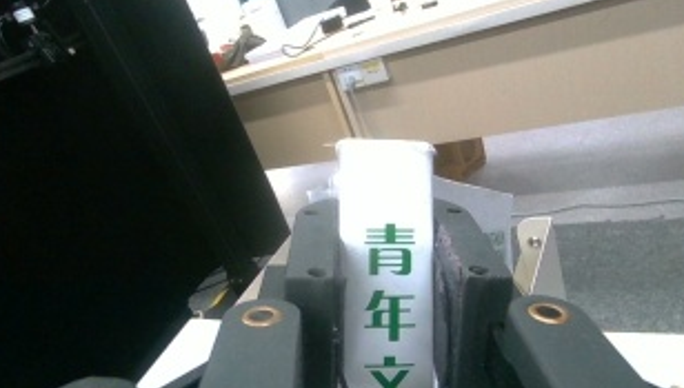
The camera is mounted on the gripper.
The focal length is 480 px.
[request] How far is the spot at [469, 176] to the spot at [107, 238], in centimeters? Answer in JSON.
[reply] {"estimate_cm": 142}
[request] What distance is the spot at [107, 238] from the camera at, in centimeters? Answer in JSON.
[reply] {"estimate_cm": 143}
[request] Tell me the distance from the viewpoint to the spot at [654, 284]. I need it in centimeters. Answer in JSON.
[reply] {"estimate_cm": 126}
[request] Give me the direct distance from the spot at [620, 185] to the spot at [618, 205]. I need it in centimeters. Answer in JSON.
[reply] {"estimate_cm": 11}
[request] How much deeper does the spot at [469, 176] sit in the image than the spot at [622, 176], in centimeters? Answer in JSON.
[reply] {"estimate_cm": 39}
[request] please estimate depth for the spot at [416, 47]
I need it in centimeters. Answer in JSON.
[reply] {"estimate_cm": 148}
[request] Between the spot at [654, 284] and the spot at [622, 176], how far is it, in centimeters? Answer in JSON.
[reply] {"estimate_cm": 55}
